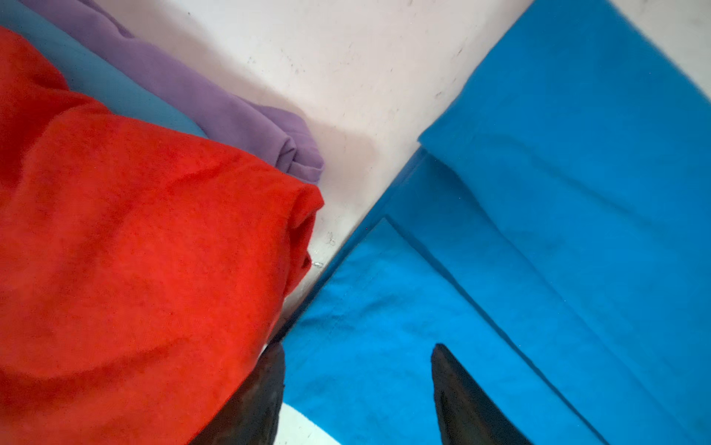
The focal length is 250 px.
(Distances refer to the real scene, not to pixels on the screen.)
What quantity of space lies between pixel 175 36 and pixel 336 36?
9.1 centimetres

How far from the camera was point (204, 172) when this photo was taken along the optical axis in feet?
0.319

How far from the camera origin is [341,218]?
0.142m

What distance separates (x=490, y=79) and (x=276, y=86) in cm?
11.0

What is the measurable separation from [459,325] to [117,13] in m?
0.253

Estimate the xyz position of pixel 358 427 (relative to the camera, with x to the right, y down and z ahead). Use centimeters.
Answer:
(0.1, 12.1, 15.4)

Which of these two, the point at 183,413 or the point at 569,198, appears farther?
the point at 569,198

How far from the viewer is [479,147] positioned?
125mm

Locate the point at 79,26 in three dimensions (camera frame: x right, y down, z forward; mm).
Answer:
(-137, -88, 123)

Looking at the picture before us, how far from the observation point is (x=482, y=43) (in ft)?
0.409

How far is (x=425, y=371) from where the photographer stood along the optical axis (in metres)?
0.146

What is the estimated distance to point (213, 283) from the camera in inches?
3.79

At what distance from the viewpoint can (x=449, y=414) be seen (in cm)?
7.7

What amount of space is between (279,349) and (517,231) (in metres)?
0.125

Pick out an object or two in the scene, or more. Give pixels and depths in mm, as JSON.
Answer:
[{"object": "red shirt", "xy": [134, 251], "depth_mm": 91}]

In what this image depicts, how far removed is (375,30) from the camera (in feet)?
0.422

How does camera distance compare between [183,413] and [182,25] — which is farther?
[182,25]
